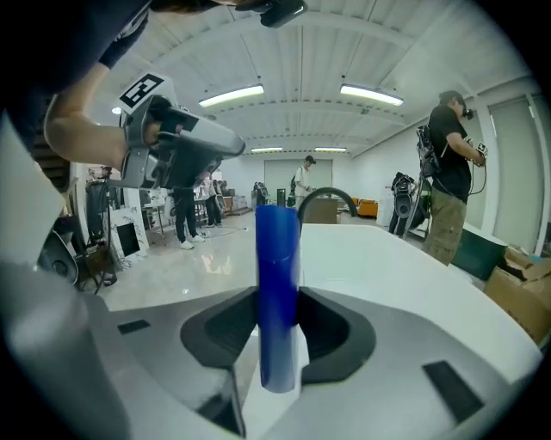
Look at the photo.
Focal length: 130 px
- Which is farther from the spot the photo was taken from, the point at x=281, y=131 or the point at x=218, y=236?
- the point at x=281, y=131
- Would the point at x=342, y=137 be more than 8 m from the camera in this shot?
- no
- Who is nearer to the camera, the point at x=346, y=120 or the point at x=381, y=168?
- the point at x=346, y=120
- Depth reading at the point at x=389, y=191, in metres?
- ~2.87 m
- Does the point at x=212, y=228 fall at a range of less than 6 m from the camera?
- yes
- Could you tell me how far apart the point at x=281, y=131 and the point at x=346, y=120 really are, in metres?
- ~2.11 m
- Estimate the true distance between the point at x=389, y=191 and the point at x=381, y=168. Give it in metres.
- ~1.38 m
